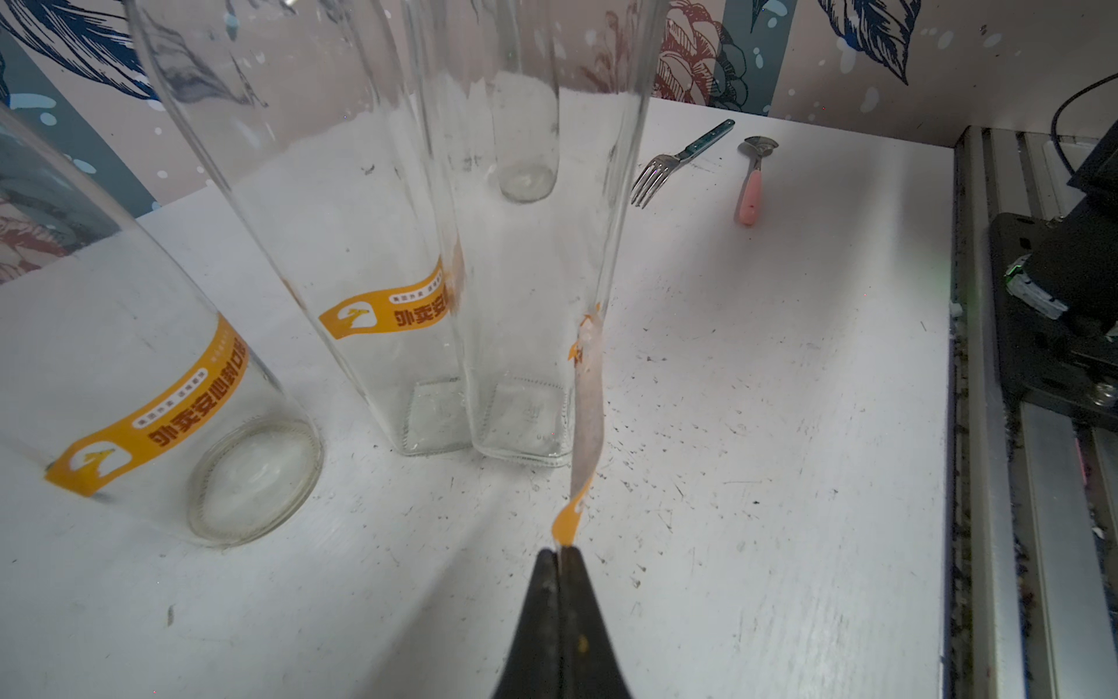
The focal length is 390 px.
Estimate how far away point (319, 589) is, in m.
0.185
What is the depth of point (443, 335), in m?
0.165
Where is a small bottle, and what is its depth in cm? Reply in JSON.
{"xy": [153, 418], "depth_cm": 13.7}
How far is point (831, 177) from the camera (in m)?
0.404
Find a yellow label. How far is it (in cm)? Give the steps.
Pixel: (409, 307)
Endpoints: (332, 336), (443, 289)
Size in pixels = √((443 − 332)² + (336 − 289)²) = 121 px
True size ≈ 4.5 cm
Distance = focal length × true size ÷ size in pixels = 390 × 4.5 ÷ 121 = 14.5 cm
